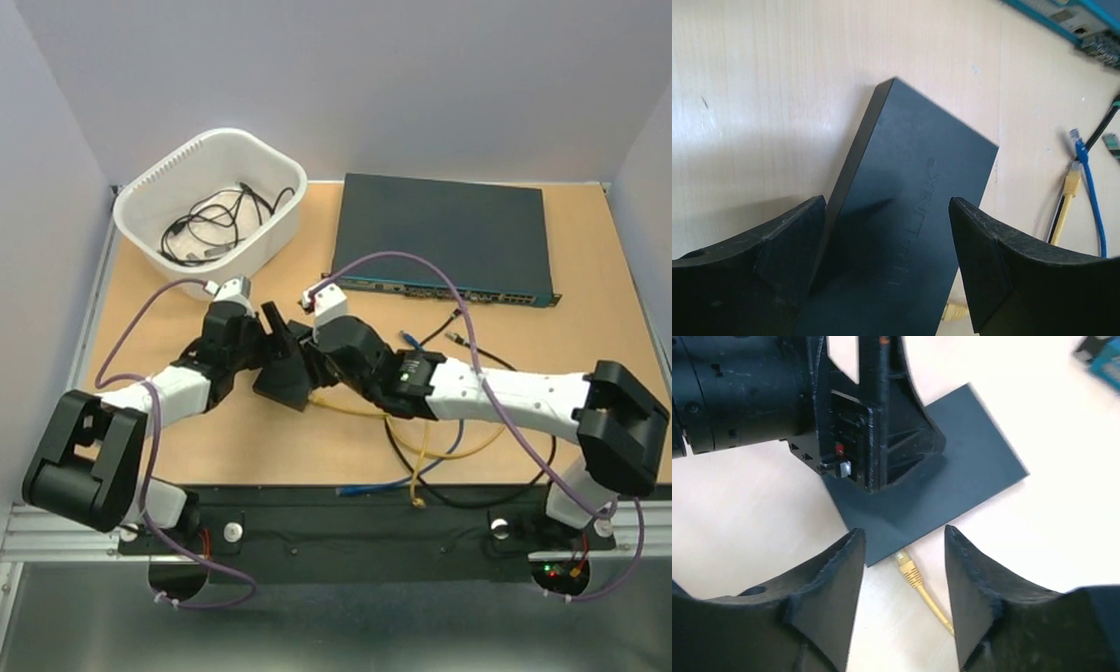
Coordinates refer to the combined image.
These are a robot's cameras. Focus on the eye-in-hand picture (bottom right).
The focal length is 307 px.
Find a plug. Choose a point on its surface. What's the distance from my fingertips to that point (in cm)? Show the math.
Where the fingertips would meet: at (904, 535), depth ≈ 14.9 cm
Plug: at (911, 574), depth ≈ 26.1 cm
Ahead = object depth − fingertip depth = 26.1 − 14.9 = 11.2 cm
Right of the fingertips ≈ 0.2 cm
Down from the fingertips ≈ 4.8 cm
Total distance = √(ahead² + right² + down²) = √(11.2² + 0.2² + 4.8²) = 12.2 cm
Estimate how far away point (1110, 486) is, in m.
0.274
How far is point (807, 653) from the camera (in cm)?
6.8
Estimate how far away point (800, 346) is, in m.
0.146
